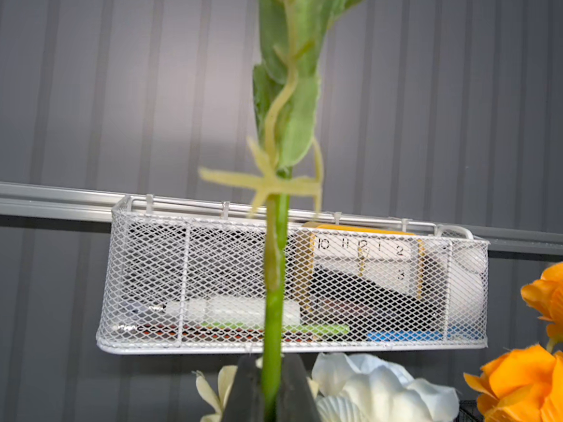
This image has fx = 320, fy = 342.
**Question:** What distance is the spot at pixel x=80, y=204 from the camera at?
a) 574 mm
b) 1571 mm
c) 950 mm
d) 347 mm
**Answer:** d

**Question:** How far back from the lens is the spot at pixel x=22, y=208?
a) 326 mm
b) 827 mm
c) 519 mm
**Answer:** a

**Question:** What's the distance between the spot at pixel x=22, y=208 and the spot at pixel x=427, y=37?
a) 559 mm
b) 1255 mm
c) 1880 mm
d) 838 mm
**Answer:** a

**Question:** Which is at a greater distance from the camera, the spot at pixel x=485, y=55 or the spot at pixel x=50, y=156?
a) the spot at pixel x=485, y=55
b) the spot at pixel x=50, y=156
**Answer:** a

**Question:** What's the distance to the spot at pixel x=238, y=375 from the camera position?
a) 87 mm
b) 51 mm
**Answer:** a

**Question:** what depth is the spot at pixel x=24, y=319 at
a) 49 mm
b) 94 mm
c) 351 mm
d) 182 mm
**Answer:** c

